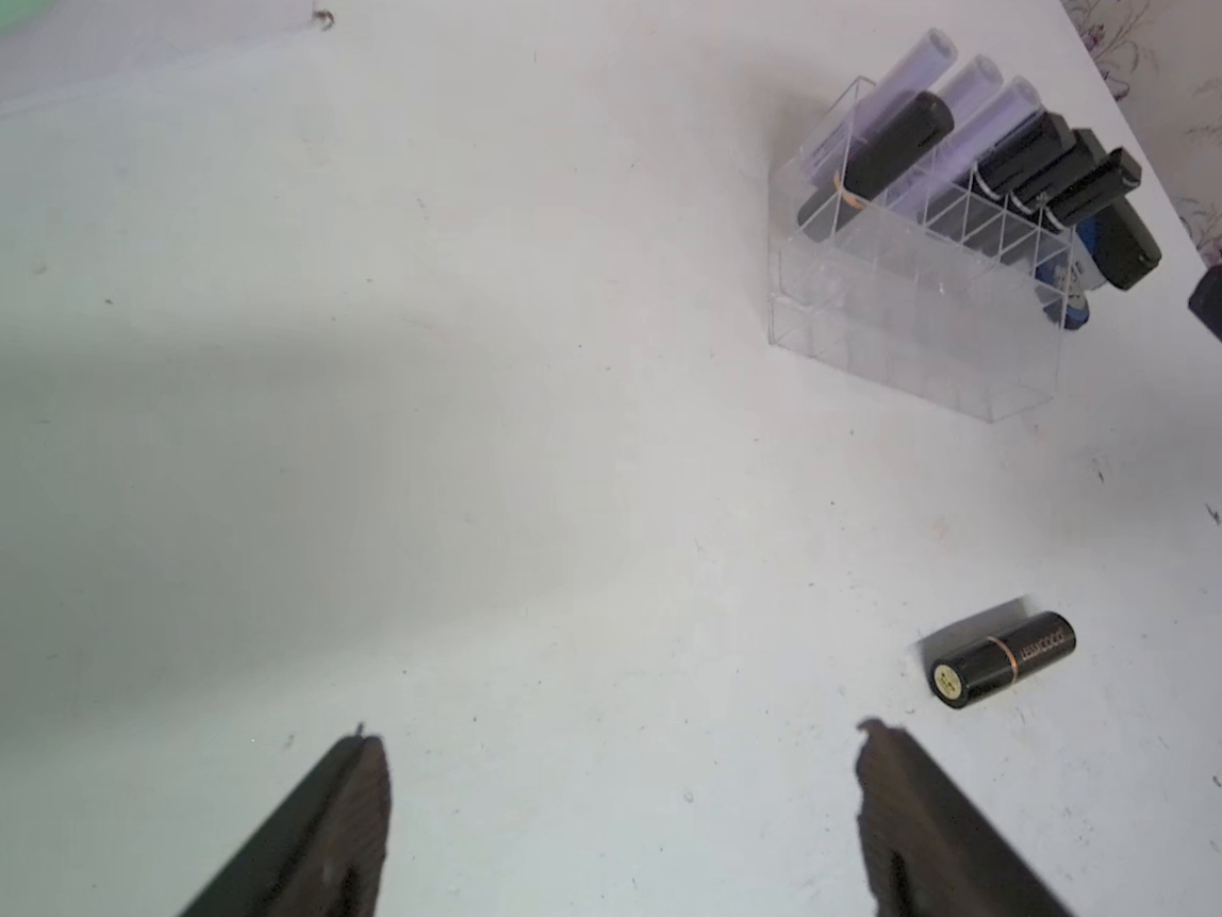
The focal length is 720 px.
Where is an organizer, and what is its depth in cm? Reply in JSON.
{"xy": [914, 295], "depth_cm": 39.4}
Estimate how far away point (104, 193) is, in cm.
23.4
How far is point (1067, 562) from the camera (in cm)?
37.1
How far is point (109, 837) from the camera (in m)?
0.18
